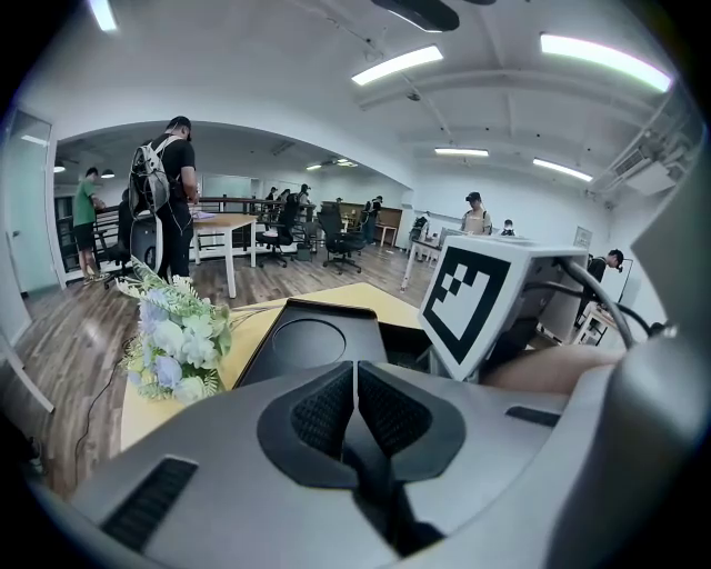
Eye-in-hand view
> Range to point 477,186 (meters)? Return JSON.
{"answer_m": 3.58}
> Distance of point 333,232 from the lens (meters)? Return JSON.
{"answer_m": 2.70}
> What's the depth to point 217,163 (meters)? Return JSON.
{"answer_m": 3.74}
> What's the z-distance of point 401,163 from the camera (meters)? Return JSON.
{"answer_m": 4.06}
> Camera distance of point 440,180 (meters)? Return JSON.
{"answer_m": 4.23}
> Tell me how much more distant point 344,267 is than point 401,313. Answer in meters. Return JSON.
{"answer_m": 2.50}
